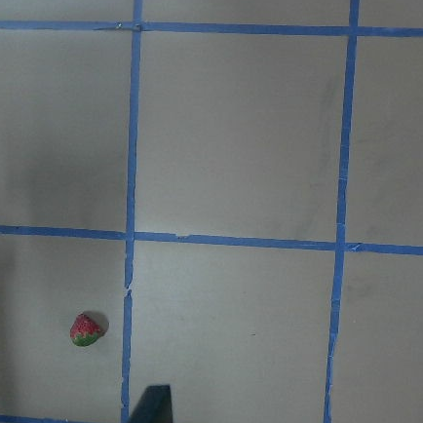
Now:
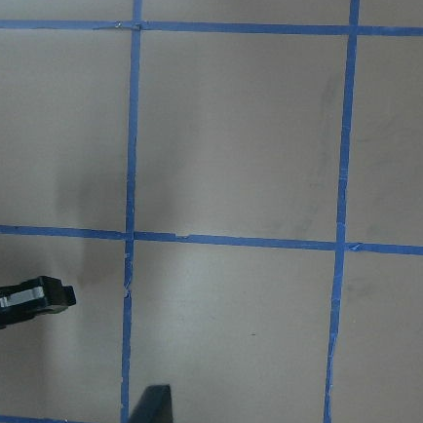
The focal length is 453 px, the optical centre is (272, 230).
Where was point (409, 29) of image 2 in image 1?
[409, 30]
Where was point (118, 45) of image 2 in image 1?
[118, 45]
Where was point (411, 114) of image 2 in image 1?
[411, 115]
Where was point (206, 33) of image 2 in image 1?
[206, 34]
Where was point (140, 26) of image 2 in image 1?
[141, 27]
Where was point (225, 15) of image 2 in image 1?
[225, 16]
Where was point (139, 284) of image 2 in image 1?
[140, 284]
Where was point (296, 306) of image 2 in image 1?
[296, 306]
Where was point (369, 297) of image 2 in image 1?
[369, 297]
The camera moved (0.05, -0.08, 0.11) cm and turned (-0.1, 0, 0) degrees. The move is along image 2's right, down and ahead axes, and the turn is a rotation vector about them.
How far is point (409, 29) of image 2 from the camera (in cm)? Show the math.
In image 1: (409, 30)
Lens distortion: small
Without the rotation = (409, 30) rotated by (0.1, 0, 0) degrees = (409, 29)
Disparity in x = 409 - 409 = 0 px, too small to triangulate
Estimated depth ~ 49.2 cm
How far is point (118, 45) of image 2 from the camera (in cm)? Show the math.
In image 1: (118, 45)
Lens distortion: small
Without the rotation = (118, 45) rotated by (0.1, 0, 0) degrees = (118, 44)
Disparity in y = 44 - 45 = -1 px, too small to triangulate
Estimated depth ~ 51.4 cm
